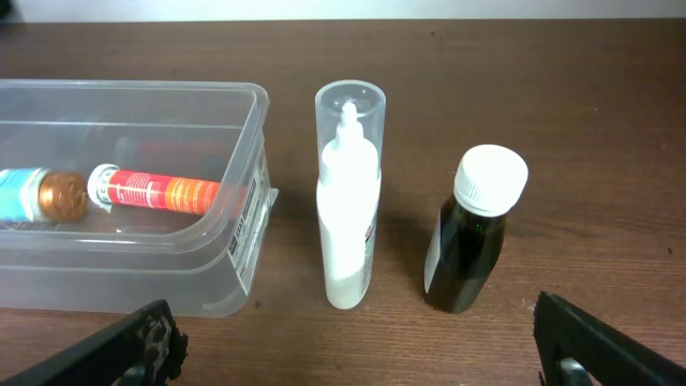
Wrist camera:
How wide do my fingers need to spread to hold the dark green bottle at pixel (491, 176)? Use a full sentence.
In reality, the dark green bottle at pixel (491, 176) is 1.3 inches wide.
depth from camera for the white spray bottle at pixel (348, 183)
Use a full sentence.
Along the camera's viewing axis, the white spray bottle at pixel (348, 183) is 6.0 inches out.
